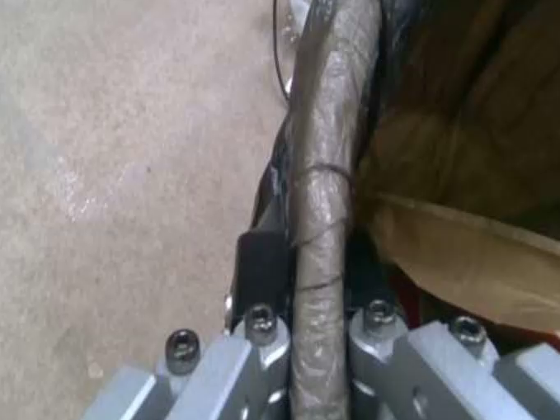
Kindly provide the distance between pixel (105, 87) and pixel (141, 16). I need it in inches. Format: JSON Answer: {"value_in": 6.3}
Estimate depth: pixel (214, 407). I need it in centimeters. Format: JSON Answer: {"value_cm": 7.8}
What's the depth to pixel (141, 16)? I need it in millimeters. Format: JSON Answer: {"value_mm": 792}
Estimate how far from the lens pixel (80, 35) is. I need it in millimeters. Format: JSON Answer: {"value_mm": 767}
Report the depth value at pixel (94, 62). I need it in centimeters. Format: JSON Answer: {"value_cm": 73.2}
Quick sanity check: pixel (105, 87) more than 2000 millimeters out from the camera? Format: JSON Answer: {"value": false}
